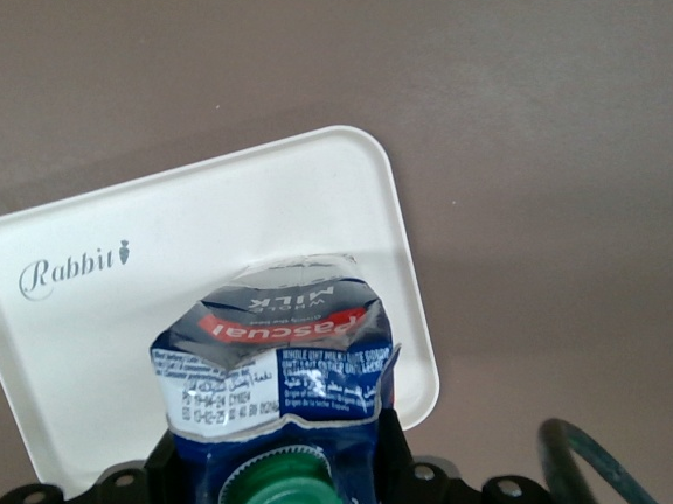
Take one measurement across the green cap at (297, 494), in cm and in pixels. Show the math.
Real span ≈ 2.9 cm
Edges: (226, 494), (337, 494)
Span in the image = 337 - 226 = 111 px
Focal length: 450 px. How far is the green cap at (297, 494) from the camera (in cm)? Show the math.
Distance = focal length * real span / span in the image = 450 * 2.9 / 111 = 11.8 cm
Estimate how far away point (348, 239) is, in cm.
30.8
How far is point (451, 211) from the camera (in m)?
0.31
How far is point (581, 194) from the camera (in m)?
0.31
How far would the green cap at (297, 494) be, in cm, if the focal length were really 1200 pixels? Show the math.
Distance = focal length * real span / span in the image = 1200 * 2.9 / 111 = 31.4 cm
